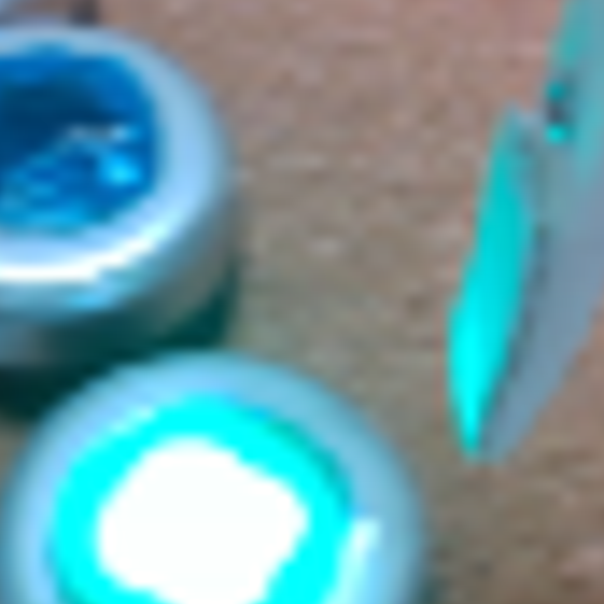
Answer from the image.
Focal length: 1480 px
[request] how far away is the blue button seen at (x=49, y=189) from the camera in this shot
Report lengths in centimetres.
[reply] 25.5 centimetres
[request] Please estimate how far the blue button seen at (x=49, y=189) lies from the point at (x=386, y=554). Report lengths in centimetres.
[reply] 8.7 centimetres
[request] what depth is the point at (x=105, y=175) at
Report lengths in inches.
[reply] 10.1 inches
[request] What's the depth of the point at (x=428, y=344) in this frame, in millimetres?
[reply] 281 millimetres
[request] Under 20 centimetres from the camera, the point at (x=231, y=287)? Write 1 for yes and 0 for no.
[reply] 0
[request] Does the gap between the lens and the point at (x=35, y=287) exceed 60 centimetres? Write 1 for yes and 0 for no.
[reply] 0
